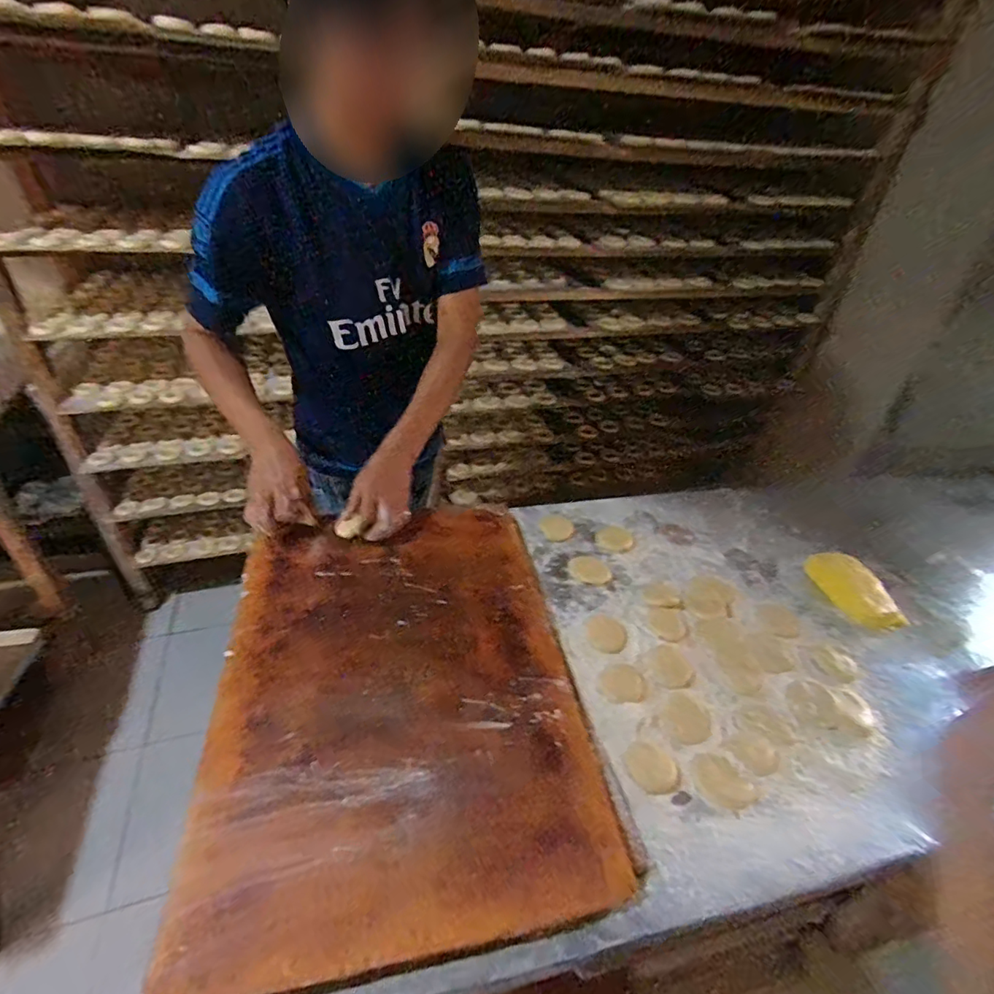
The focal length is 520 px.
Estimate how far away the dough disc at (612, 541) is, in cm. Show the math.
Edge pixels: (594, 539), (634, 539)
Actual span ≈ 7.0 cm
Span in pixels = 634 - 594 = 40 px
Distance from the camera = focal length × actual span / span in pixels = 520 × 7.0 / 40 = 91.0 cm
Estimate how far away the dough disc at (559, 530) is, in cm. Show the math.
Edge pixels: (538, 526), (574, 526)
Actual span ≈ 6.4 cm
Span in pixels = 574 - 538 = 36 px
Distance from the camera = focal length × actual span / span in pixels = 520 × 6.4 / 36 = 92.4 cm
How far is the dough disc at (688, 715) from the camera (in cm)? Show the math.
Edge pixels: (684, 693), (684, 745)
Actual span ≈ 6.4 cm
Span in pixels = 745 - 693 = 52 px
Distance from the camera = focal length × actual span / span in pixels = 520 × 6.4 / 52 = 64.0 cm
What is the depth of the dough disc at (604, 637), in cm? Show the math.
Edge pixels: (586, 634), (627, 634)
Actual span ≈ 5.9 cm
Span in pixels = 627 - 586 = 41 px
Distance from the camera = focal length × actual span / span in pixels = 520 × 5.9 / 41 = 74.8 cm
